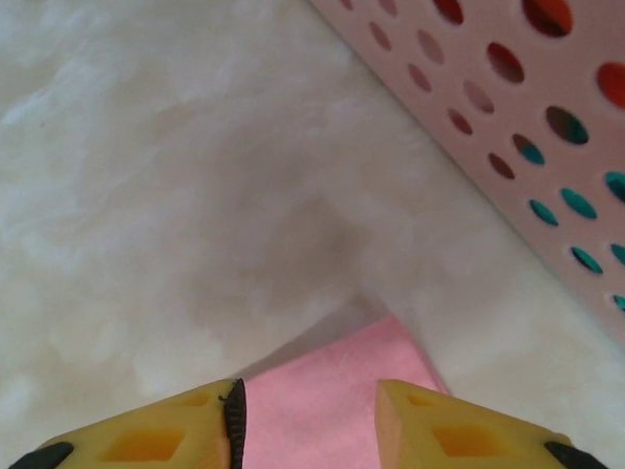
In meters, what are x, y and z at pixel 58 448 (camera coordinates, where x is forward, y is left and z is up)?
(0.062, 0.039, -0.033)

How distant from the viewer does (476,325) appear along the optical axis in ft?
0.392

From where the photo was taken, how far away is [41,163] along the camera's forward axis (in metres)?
0.133

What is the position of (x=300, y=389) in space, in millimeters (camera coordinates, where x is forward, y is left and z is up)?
(121, 4, -46)

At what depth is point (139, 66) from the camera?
5.25 inches

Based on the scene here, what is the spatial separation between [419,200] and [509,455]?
77mm

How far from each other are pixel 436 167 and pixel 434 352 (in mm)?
54

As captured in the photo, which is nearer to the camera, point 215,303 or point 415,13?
point 415,13

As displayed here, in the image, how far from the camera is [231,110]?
0.426 feet

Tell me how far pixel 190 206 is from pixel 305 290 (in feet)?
0.145

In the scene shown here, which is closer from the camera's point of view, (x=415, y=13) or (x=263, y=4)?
(x=415, y=13)

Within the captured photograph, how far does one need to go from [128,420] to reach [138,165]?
0.276ft

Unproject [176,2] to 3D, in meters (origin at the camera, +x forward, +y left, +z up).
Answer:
(0.134, 0.044, 0.075)

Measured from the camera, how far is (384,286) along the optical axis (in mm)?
122

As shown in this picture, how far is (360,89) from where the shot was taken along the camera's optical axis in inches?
5.03

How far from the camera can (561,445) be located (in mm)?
62

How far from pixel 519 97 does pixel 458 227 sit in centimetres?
5.5

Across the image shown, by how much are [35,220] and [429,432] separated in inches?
5.19

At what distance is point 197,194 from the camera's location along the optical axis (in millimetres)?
128

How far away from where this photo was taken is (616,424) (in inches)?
4.51

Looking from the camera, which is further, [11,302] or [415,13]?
[11,302]
